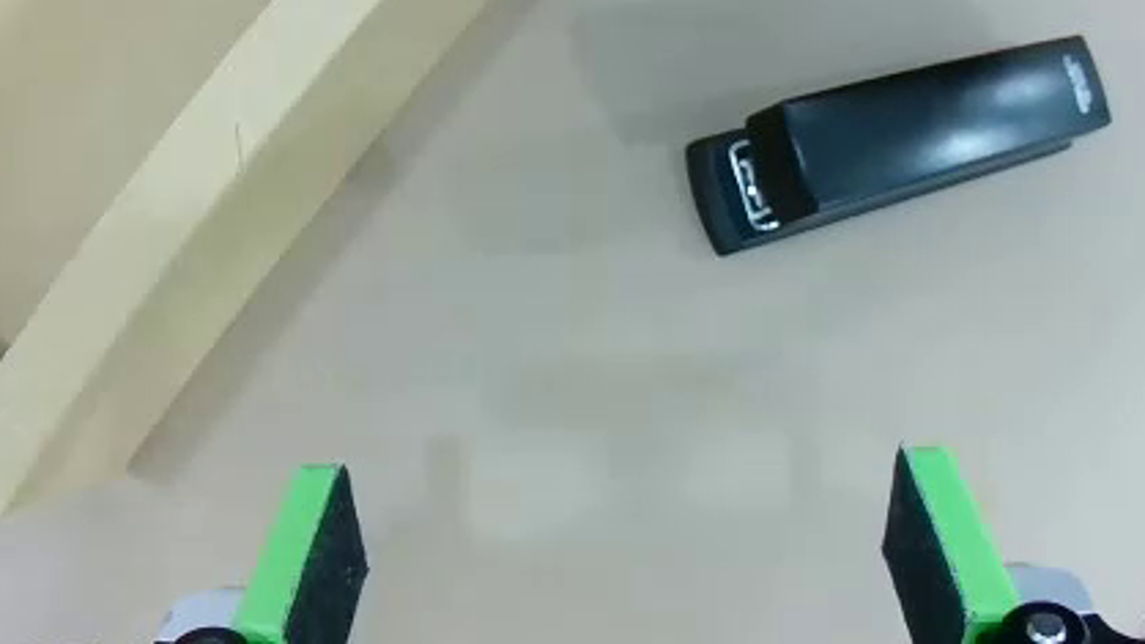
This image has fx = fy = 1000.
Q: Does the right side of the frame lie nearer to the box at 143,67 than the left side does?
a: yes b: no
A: b
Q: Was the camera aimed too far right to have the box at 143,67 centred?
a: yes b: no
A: a
